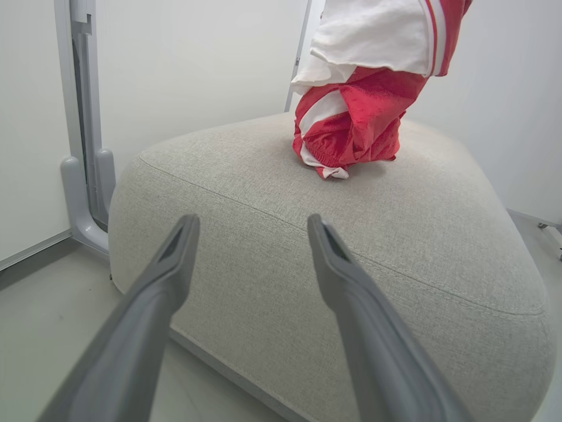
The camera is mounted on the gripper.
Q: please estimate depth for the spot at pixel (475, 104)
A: Somewhere near 112.9cm.
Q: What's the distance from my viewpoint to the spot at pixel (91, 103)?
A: 54.4cm.
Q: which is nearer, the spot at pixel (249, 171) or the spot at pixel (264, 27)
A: That would be the spot at pixel (249, 171).
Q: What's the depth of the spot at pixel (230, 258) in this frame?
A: Looks like 31.4cm.
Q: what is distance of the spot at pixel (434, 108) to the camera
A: Around 118.4cm.
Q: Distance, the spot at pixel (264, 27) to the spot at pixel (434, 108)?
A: Around 75.5cm, point to point.
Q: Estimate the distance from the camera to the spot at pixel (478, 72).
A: Maybe 108.1cm.
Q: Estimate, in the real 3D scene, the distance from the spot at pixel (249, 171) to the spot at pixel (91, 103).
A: Roughly 43.2cm in a straight line.
